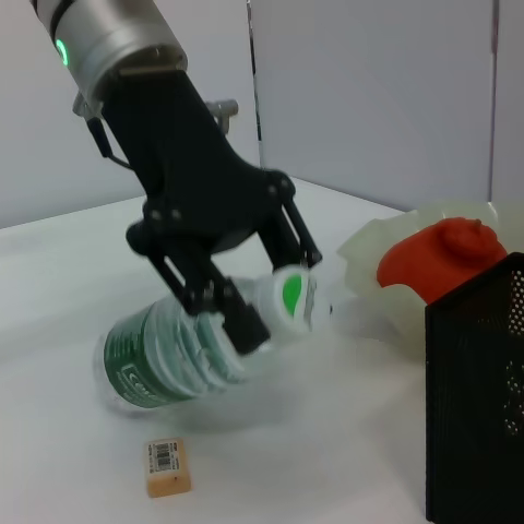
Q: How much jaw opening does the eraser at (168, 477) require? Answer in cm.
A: 2.1 centimetres
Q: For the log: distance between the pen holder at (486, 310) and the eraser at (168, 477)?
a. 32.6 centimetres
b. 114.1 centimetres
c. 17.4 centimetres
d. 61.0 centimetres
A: c. 17.4 centimetres
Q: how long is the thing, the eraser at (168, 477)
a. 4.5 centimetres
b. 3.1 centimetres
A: b. 3.1 centimetres
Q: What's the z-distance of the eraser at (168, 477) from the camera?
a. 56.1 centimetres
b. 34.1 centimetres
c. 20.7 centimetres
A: b. 34.1 centimetres
